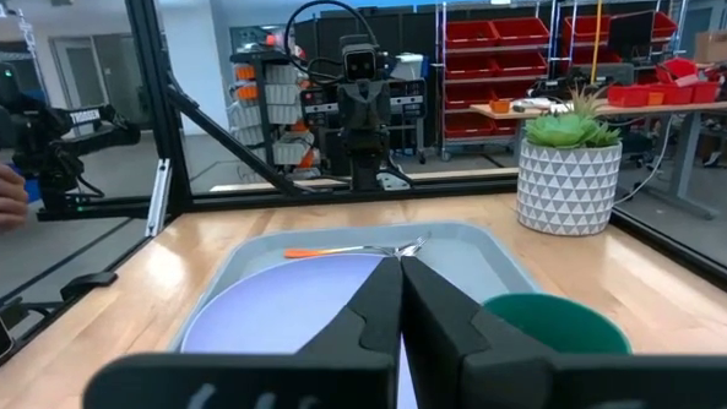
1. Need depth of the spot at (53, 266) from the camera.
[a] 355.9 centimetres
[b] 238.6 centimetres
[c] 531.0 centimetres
[b]
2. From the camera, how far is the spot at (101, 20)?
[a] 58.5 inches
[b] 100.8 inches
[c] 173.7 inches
[c]
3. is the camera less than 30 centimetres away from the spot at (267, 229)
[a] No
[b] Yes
[a]
